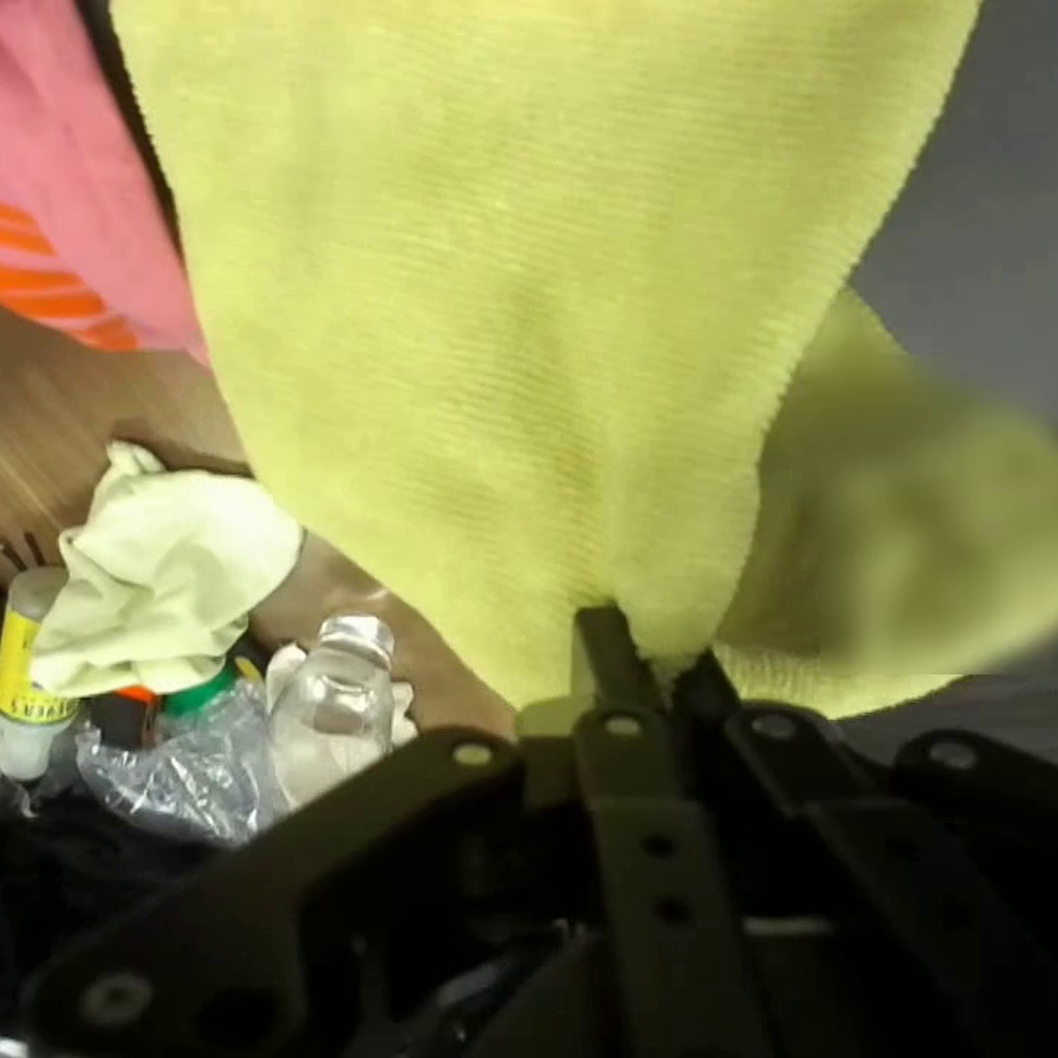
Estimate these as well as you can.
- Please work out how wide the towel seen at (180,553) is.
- Around 14 centimeters, I'd say.
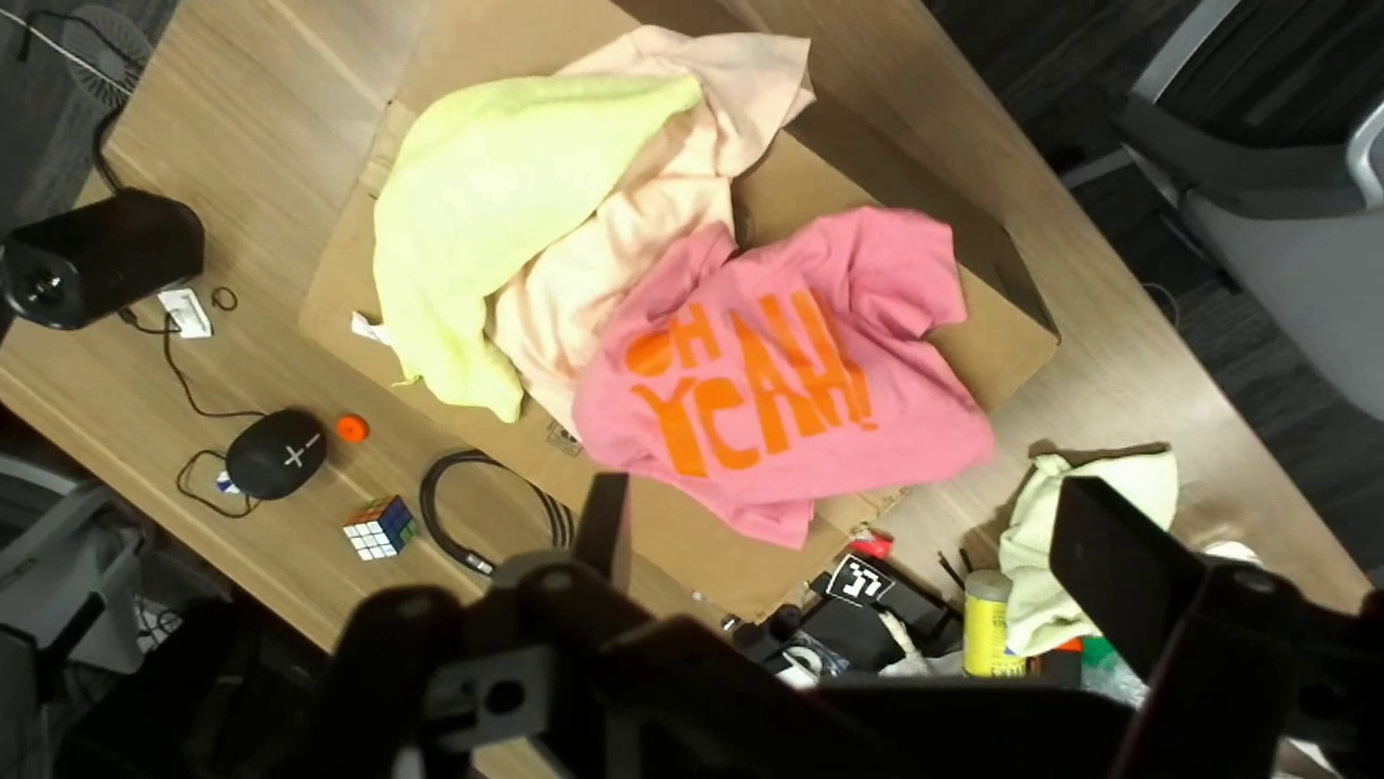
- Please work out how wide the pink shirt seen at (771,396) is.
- Around 23 centimeters, I'd say.
